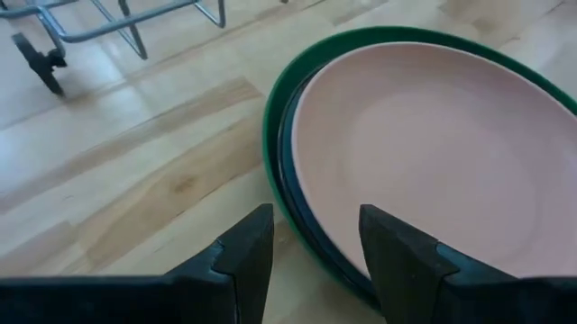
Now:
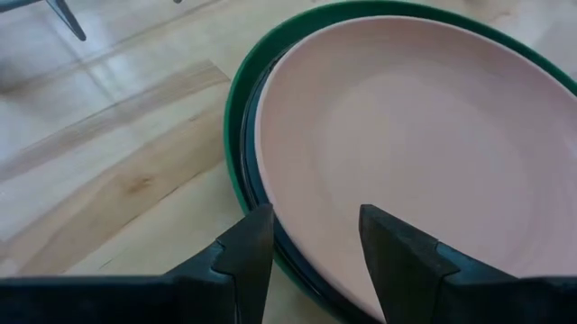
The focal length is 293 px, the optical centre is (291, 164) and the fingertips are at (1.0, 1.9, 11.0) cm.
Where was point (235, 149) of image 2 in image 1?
[273, 156]
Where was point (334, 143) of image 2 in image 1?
[357, 152]
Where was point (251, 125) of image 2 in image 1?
[288, 134]
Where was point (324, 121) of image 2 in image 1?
[348, 132]
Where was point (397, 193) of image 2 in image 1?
[412, 198]
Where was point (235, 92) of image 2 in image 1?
[271, 107]
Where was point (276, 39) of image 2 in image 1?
[305, 61]
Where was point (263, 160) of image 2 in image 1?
[300, 164]
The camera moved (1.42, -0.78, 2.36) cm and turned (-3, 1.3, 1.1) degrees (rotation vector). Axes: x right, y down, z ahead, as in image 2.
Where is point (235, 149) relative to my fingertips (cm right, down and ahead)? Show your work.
Same point in image 1: (273, 156)
Lens distortion: small
Corrected for the turn = (273, 156) rotated by (3, -1.3, -1.1) degrees = (266, 141)
Shift in x = 266 - 235 = 31 px
Pixels from centre = 266 - 291 = -25 px
Depth = (focal length * move right - pixels from centre * move ahead) / shift = (293 * 1.42 - (-25) * 2.36) / 31 = (416.06 - (-59)) / 31 = 475.06 / 31 = 15.3 cm
Right of the camera = (x - centre x) * depth / focal length = (235 - 291) * 15.3 / 293 = -2.9 cm
Down from the camera = (y - centre y) * depth / focal length = (149 - 164) * 15.3 / 293 = -0.8 cm
From the fingertips = (right, down, depth) - fingertips = (-2.9, -0.8, 15.3) - (1.0, 1.9, 11.0) = (-3.9, -2.7, 4.3) cm
Between the fingers? no
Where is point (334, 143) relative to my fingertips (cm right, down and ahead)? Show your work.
Same point in image 1: (357, 152)
Lens distortion: small
Corrected for the turn = (357, 152) rotated by (3, -1.3, -1.1) degrees = (350, 135)
Shift in x = 350 - 334 = 16 px
Pixels from centre = 350 - 291 = 59 px
Depth = (focal length * move right - pixels from centre * move ahead) / shift = (293 * 1.42 - 59 * 2.36) / 16 = (416.06 - 139.24) / 16 = 276.82 / 16 = 17.3 cm
Right of the camera = (x - centre x) * depth / focal length = (334 - 291) * 17.3 / 293 = 2.5 cm
Down from the camera = (y - centre y) * depth / focal length = (143 - 164) * 17.3 / 293 = -1.2 cm
From the fingertips = (right, down, depth) - fingertips = (2.5, -1.2, 17.3) - (1.0, 1.9, 11.0) = (1.5, -3.1, 6.3) cm
Between the fingers? no
